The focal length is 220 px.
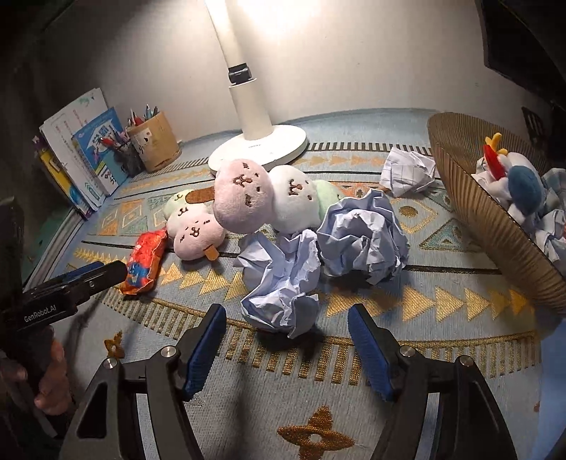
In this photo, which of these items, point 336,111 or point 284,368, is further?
point 336,111

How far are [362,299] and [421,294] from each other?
0.150ft

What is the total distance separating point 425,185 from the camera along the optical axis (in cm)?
18.7

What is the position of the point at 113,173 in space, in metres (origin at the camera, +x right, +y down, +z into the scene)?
(-0.462, -0.209, 0.423)

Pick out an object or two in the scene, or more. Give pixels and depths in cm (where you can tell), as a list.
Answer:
- patterned blue woven mat (472, 330)
- crumpled pale-blue paper ball (279, 283): 12.8 cm
- ribbed brown wicker basket (488, 219)

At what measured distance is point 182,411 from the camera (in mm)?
48

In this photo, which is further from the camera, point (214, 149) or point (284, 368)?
point (214, 149)

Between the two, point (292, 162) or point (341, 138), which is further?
point (341, 138)

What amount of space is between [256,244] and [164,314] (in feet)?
0.382

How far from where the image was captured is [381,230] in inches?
4.32

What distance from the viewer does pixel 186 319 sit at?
0.534ft

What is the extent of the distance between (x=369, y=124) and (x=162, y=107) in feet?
1.474

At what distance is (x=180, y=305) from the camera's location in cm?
17.2

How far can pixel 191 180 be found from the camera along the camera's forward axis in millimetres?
320

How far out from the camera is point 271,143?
0.981 ft

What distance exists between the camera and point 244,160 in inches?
5.40

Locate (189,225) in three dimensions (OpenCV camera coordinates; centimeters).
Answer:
(-9.0, -2.3, 18.9)

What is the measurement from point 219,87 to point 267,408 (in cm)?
48.0
